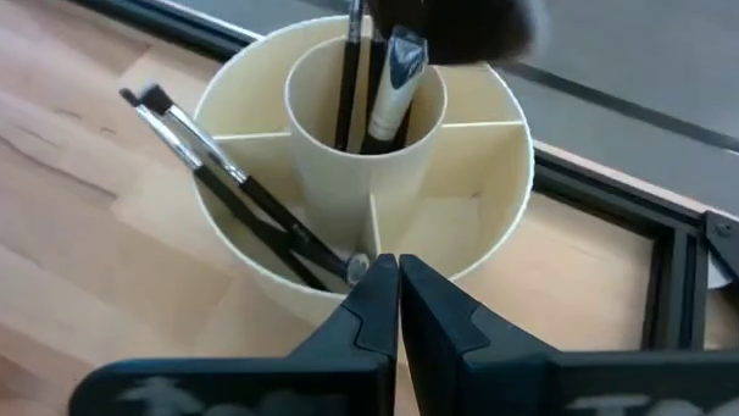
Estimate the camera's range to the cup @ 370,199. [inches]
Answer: 6.3 inches
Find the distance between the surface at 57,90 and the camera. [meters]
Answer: 0.287 meters
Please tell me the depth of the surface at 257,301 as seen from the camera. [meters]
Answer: 0.227 meters
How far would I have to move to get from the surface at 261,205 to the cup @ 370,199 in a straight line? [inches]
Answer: 1.8 inches
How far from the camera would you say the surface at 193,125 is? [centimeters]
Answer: 15.9 centimeters
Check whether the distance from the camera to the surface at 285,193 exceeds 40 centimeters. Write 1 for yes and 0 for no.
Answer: 0
